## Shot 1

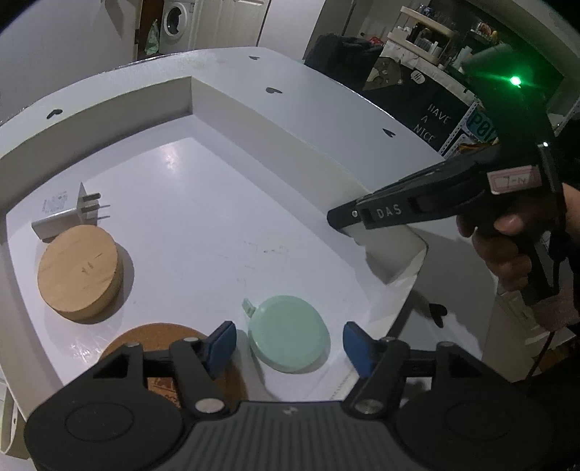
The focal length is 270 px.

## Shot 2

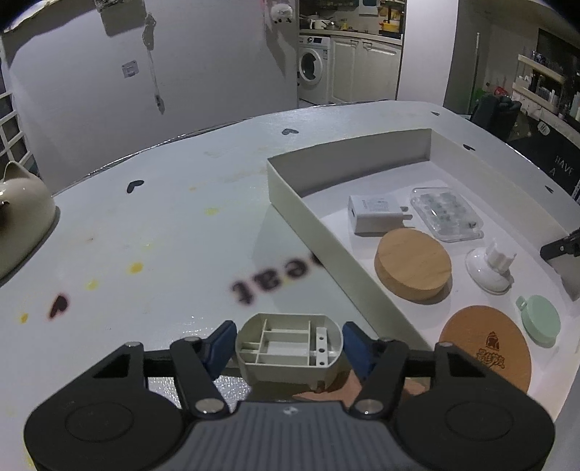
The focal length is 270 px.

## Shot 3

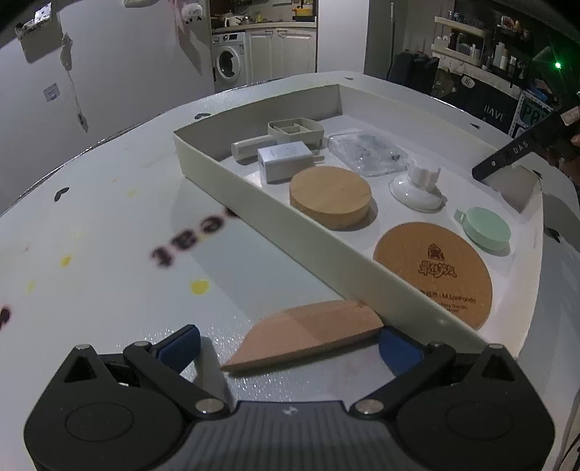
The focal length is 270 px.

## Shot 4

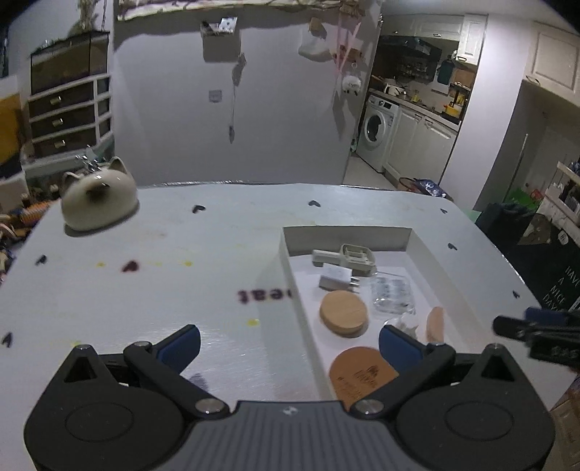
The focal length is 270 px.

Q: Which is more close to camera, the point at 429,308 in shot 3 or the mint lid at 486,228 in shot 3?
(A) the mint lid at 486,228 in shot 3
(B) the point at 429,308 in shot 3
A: B
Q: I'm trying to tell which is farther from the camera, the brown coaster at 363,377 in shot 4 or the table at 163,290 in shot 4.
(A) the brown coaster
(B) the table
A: B
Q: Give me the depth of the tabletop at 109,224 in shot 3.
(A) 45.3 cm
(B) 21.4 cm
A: B
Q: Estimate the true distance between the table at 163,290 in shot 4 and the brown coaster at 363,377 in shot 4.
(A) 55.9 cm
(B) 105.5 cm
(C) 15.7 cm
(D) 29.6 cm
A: D
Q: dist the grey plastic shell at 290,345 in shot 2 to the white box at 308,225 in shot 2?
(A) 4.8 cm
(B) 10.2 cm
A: B
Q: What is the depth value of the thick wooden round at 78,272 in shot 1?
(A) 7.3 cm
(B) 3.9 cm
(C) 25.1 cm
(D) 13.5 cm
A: D
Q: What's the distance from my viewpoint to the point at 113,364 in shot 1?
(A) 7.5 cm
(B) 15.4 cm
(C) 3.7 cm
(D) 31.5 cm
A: A
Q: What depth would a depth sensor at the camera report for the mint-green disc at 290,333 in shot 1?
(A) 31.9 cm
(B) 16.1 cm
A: B
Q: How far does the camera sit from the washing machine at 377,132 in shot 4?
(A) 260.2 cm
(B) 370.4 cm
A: A
